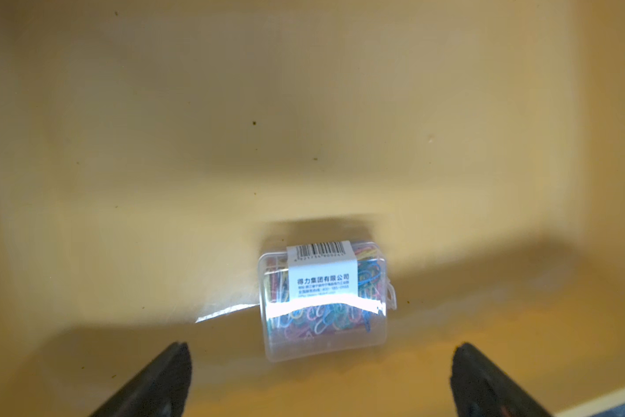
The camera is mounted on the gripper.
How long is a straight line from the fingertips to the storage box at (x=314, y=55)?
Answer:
13.6 centimetres
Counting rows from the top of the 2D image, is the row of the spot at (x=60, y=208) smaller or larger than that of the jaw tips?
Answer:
smaller
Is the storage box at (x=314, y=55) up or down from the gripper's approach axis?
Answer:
up
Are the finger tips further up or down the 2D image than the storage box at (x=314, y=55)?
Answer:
down
